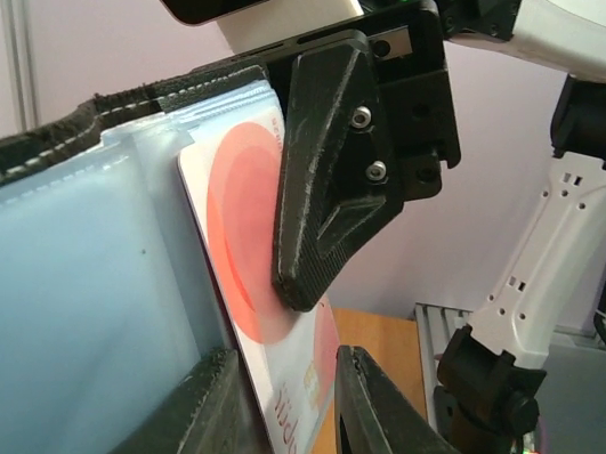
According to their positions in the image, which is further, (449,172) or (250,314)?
(449,172)

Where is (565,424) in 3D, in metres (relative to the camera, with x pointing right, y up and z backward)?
(0.315, -0.238, -0.553)

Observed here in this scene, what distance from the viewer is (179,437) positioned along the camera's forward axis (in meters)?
0.060

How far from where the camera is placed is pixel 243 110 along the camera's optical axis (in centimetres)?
10.8

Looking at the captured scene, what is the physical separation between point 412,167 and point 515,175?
1.946 feet

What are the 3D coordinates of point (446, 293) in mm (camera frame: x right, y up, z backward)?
(245, -113, -776)

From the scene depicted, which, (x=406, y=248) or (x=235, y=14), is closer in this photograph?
(x=235, y=14)

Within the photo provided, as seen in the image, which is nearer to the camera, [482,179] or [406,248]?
[482,179]

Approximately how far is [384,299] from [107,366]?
0.750 metres

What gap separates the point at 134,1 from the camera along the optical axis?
2.236ft

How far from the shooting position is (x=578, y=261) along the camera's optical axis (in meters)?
0.400

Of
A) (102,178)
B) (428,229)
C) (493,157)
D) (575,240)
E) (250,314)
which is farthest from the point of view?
(428,229)

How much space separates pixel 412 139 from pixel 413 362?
54.3 centimetres

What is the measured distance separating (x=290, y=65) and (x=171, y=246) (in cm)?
8.7

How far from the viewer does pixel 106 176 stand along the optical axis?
6.9 centimetres

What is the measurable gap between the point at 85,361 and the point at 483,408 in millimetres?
436

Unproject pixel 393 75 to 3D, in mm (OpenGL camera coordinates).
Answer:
(32, 53, -156)

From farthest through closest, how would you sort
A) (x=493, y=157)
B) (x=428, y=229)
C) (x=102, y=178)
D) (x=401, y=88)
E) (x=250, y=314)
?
1. (x=428, y=229)
2. (x=493, y=157)
3. (x=401, y=88)
4. (x=250, y=314)
5. (x=102, y=178)

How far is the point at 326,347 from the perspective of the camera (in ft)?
0.458

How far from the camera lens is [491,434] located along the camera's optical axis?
1.459 ft

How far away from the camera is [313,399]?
12.0 centimetres

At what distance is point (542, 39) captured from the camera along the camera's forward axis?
286 millimetres

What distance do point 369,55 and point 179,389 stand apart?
0.113 meters
